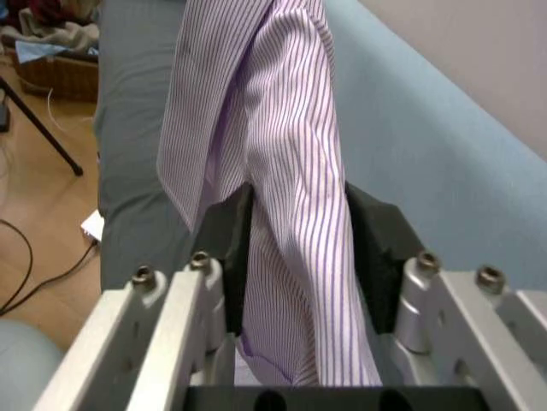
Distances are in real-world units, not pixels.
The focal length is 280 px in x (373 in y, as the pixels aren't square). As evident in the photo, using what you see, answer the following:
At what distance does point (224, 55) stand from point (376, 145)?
59.4 centimetres

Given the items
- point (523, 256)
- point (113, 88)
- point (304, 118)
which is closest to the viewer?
point (304, 118)

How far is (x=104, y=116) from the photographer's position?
796 mm

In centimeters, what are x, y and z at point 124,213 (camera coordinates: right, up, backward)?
(-32.3, -1.0, -60.7)

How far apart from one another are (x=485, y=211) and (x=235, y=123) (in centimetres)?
50.0

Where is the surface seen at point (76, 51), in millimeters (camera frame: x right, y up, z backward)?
(-864, 517, -1215)

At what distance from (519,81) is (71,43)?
1.565 metres

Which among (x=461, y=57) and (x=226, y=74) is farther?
(x=461, y=57)

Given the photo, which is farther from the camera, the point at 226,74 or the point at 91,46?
the point at 91,46

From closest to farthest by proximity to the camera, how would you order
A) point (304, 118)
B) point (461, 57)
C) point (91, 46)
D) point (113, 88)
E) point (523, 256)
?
1. point (304, 118)
2. point (523, 256)
3. point (461, 57)
4. point (113, 88)
5. point (91, 46)

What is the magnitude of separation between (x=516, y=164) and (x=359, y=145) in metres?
0.332

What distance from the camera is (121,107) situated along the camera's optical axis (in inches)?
31.92

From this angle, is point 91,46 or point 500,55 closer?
point 500,55

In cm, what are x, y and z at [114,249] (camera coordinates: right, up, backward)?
(-31.7, -6.4, -55.9)

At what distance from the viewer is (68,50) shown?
1.205 meters

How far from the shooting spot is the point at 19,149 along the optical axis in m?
1.143

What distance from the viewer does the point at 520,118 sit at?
0.514m

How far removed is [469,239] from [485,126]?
158mm

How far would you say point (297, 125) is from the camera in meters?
0.130

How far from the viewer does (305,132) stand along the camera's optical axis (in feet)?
0.422

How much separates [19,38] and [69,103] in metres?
0.252

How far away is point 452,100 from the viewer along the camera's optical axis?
21.73 inches

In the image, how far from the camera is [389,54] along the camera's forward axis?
683 millimetres
